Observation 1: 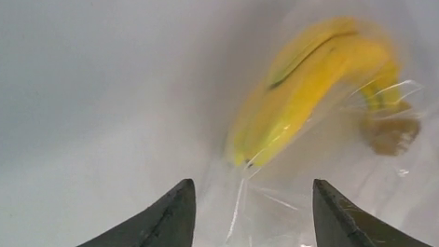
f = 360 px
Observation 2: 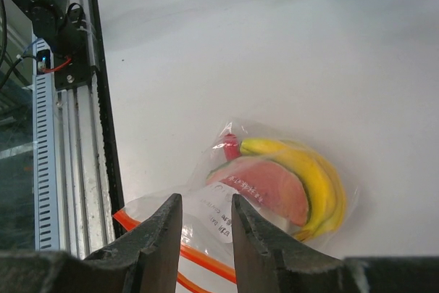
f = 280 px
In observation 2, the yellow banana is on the right.
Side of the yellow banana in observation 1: right.
